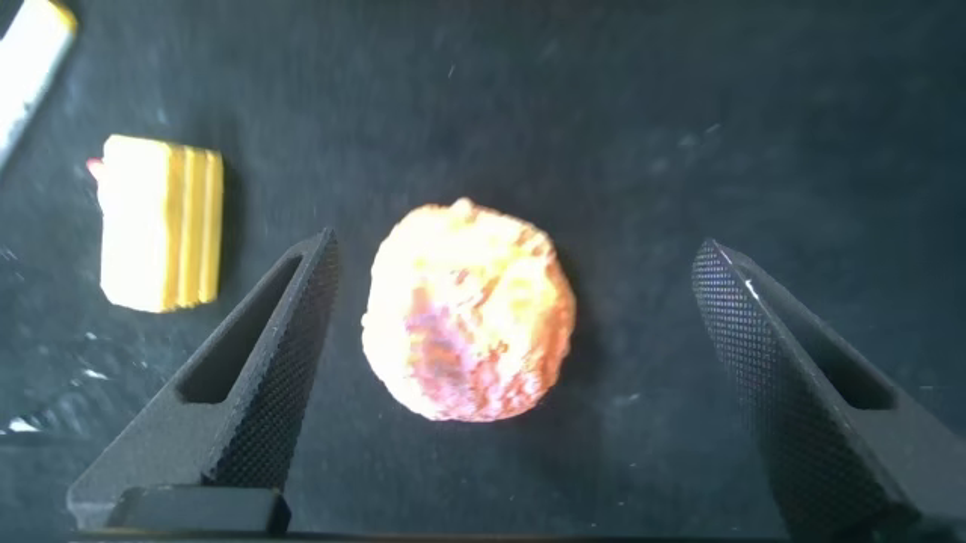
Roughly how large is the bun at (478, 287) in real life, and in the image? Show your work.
Real size: about 7.4 cm
Opposite edges: (428, 419), (506, 214)
Apparent size = sqrt((506 - 428)^2 + (419 - 214)^2) = 219 px
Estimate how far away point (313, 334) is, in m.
0.104
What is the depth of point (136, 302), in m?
0.194
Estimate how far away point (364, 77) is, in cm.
19.7
